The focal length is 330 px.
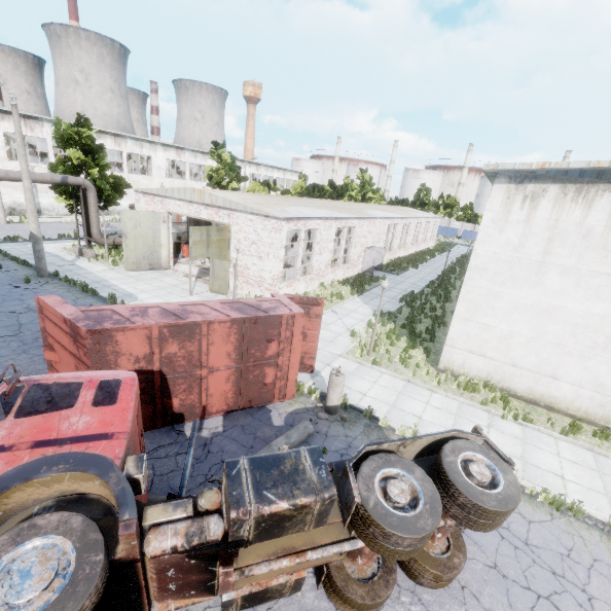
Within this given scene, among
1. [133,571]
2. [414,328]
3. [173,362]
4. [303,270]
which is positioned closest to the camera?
[133,571]

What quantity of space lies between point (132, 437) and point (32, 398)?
2.19m

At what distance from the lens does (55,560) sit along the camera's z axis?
3.34m

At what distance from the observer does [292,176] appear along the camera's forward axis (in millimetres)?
74377

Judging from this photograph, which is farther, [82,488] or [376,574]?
[376,574]

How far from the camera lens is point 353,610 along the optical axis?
17.4ft

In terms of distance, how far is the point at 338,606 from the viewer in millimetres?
5430

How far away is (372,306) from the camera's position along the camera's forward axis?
70.4ft

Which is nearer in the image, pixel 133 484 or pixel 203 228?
pixel 133 484

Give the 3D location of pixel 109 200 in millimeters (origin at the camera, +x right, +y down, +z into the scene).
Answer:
(-14939, -8029, 25728)

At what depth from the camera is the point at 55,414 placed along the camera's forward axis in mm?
4759

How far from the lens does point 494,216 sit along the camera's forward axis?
11688 mm

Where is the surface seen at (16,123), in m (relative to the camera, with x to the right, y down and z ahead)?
(-14.02, -8.82, 16.60)

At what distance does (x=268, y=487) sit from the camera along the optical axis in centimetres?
419

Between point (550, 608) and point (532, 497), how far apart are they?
277 centimetres

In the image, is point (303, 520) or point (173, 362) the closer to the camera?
point (303, 520)

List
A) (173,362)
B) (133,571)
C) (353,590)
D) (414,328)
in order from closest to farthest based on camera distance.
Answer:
(133,571), (353,590), (173,362), (414,328)

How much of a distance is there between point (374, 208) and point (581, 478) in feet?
111

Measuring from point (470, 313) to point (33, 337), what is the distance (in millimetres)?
16891

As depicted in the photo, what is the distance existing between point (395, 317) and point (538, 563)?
45.6ft

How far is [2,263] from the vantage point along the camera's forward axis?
20.6m

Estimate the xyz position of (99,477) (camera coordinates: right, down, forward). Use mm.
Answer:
(-2520, 2111, 4027)

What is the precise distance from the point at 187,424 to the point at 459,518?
23.3ft
